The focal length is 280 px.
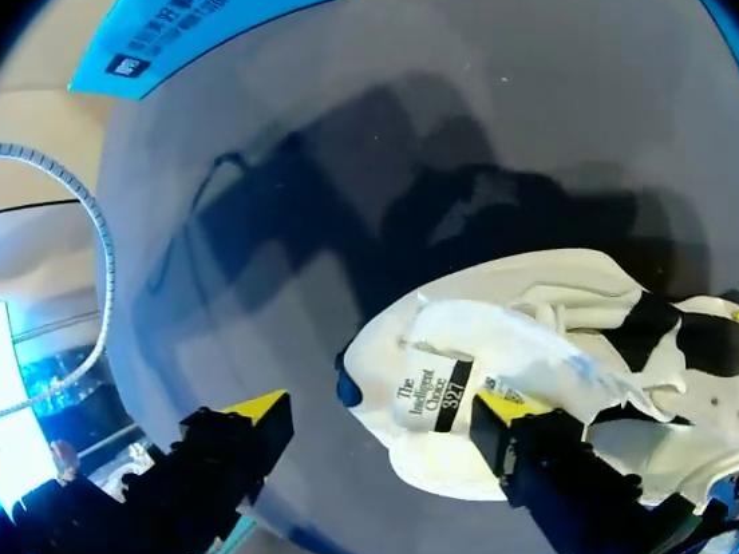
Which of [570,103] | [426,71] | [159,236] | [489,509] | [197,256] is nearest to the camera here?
[570,103]

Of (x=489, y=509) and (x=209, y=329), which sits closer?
(x=489, y=509)

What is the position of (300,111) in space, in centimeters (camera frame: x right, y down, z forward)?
(-4.8, -11.2, 16.5)

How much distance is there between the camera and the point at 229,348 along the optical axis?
8.69 inches

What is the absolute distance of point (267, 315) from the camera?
19.7cm

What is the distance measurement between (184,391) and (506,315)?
35.7cm

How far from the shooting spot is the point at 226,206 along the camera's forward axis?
199mm

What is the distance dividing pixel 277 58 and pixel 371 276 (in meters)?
0.189

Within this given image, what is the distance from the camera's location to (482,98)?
0.125m

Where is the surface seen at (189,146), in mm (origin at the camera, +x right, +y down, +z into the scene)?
(-175, -127, 212)

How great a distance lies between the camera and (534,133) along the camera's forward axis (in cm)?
11.8

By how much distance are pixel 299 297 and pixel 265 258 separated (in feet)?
0.124

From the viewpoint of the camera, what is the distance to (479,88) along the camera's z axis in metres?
0.125

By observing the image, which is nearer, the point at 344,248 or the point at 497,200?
the point at 497,200

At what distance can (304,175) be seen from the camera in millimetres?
170

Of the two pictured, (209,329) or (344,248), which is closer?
(344,248)

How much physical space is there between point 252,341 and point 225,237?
8.5 centimetres

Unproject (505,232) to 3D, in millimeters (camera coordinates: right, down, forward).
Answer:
(70, -24, 133)

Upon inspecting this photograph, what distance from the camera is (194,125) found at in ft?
0.678

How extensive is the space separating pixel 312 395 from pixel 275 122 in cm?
20.0

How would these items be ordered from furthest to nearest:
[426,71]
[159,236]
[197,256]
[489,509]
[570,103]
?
[159,236]
[197,256]
[489,509]
[426,71]
[570,103]

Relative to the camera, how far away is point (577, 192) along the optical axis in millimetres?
115

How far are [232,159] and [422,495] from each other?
308mm
